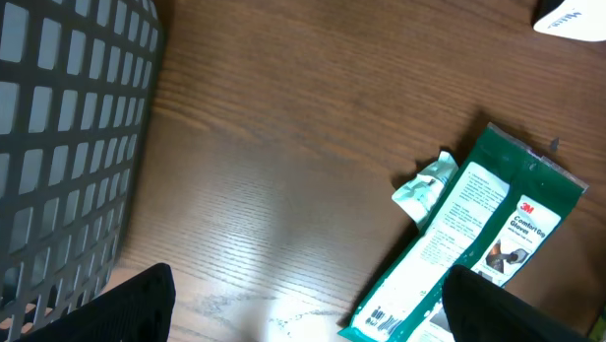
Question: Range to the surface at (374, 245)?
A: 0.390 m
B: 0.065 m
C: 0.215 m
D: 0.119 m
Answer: A

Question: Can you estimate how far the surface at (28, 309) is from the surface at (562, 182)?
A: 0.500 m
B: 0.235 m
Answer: A

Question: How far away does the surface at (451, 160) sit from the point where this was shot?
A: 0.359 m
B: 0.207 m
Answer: A

